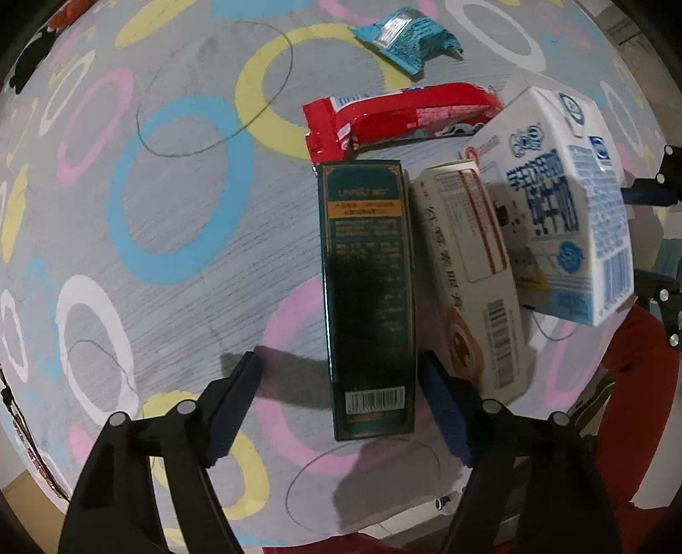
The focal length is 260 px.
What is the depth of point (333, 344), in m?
0.095
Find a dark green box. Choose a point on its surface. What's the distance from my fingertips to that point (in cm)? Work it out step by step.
Where the fingertips would meet: pixel (338, 354), depth ≈ 13.1 cm
Dark green box: pixel (367, 294), depth ≈ 9.5 cm
Ahead = object depth - fingertip depth = 9.5 - 13.1 = -3.6 cm
Right of the fingertips ≈ 1.0 cm
Down from the fingertips ≈ -3.2 cm
Distance = sqrt(ahead^2 + right^2 + down^2) = sqrt((-3.6)^2 + 1.0^2 + (-3.2)^2) = 4.9 cm
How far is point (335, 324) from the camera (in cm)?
9.5
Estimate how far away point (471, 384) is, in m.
0.084
